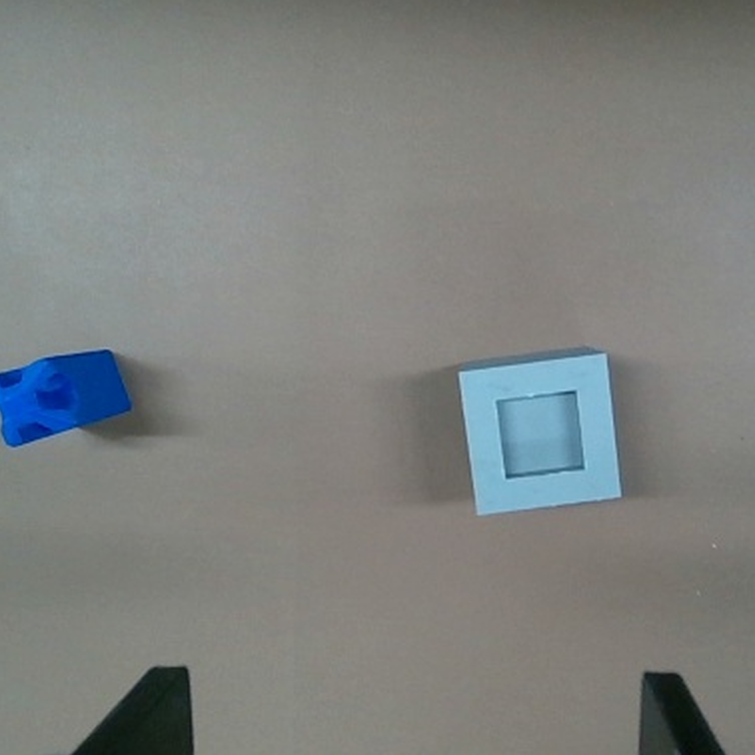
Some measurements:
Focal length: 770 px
Input: To center the small bright-blue plastic block @ (x=62, y=394) on the gripper's axis, what sideways and vertical motion is required?
Output: 9.8 inches left, 0.8 inches up
Input: The small bright-blue plastic block @ (x=62, y=394) — depth?
Output: approximately 18.7 inches
